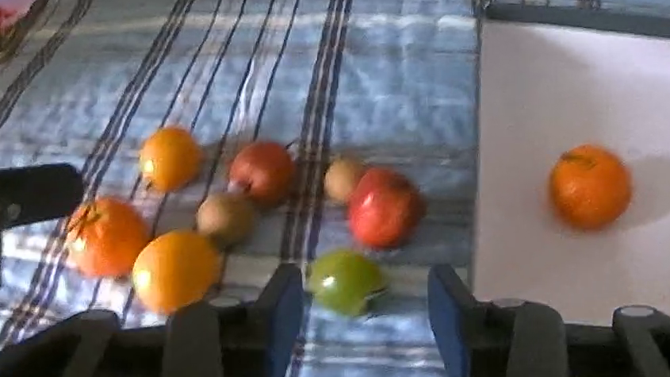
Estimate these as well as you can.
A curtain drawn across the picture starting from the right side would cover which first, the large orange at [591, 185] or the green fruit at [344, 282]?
the large orange
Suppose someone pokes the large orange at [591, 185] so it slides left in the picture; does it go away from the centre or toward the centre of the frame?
toward the centre
